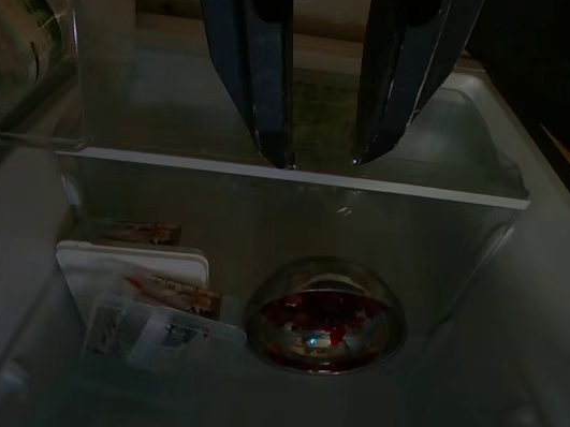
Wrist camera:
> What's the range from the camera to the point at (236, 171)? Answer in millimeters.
Around 385mm.
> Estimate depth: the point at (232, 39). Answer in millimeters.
Around 70mm.
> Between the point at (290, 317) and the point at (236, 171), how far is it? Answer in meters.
Roughly 0.196m.
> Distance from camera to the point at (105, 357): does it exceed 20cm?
Yes.
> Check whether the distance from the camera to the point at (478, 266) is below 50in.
Yes.
